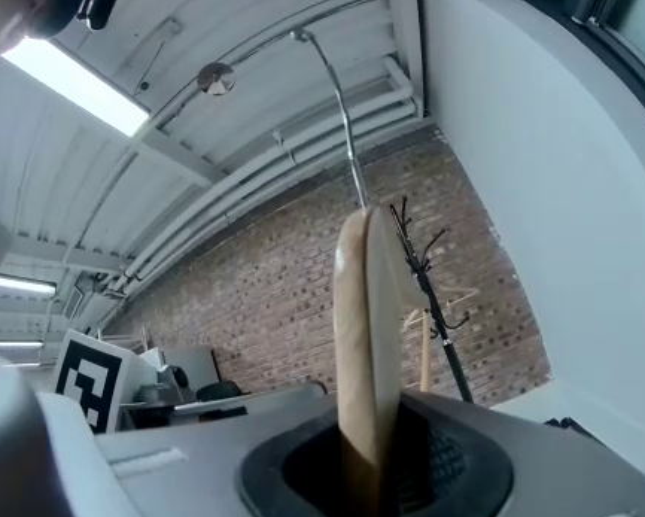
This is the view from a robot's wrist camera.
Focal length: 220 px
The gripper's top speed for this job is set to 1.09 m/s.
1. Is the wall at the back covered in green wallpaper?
No, the back wall is bare brick.
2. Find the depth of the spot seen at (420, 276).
0.99 metres
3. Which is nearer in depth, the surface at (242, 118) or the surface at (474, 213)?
the surface at (474, 213)
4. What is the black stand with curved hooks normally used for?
Hanging coats and hats
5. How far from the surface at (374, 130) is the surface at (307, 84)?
0.58 metres
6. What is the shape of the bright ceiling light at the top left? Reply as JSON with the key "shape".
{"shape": "rectangular"}
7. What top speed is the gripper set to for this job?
The gripper's top speed is set to 1.09 m/s.
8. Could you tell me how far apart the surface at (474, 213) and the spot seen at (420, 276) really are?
0.74 metres
